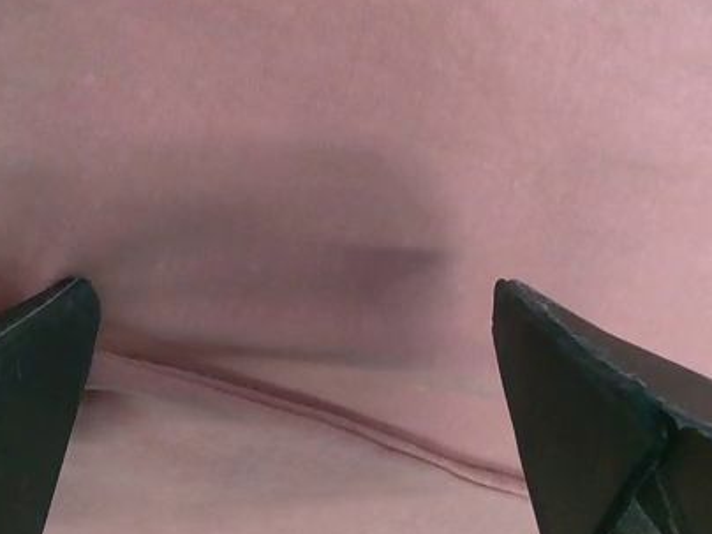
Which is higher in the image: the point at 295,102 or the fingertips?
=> the point at 295,102
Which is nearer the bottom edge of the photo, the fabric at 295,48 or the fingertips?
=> the fingertips
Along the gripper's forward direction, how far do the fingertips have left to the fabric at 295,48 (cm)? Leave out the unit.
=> 4
